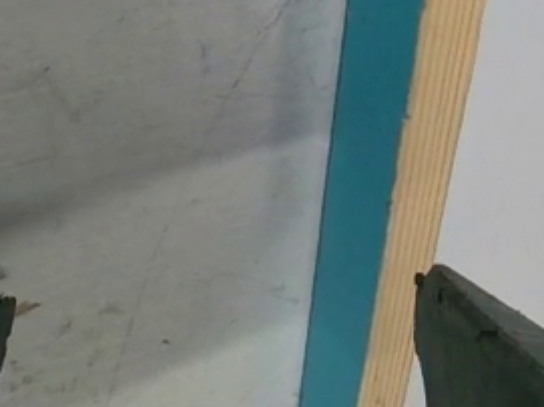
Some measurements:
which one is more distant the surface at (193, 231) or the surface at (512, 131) The surface at (512, 131).
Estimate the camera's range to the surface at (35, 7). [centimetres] 13.0cm.
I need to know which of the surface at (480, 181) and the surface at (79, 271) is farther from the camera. The surface at (480, 181).
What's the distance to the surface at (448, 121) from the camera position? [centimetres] 17.6cm.
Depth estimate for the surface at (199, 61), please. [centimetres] 15.1cm.
